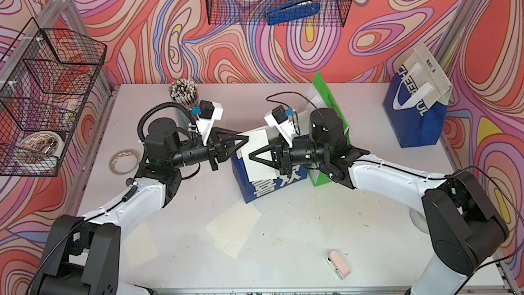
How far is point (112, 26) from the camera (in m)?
1.07
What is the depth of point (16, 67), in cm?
73.8
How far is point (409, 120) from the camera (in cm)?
95.9
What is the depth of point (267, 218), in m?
0.91
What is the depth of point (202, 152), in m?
0.72
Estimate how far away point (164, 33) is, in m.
1.09
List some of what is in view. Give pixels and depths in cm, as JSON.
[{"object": "blue stapler in basket", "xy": [302, 6], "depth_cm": 90.1}, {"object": "dark blue paper bag", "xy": [411, 118], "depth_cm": 95.8}]
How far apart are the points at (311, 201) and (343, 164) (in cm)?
31.4
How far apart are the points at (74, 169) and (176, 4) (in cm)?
61.1
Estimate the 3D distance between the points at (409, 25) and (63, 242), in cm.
109.8
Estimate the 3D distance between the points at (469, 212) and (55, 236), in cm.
61.2
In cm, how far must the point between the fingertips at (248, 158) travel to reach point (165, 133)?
22.4
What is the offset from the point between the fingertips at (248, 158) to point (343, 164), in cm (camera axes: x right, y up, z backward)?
19.3, 0.3, 12.9
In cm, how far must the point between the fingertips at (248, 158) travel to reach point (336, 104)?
25.5
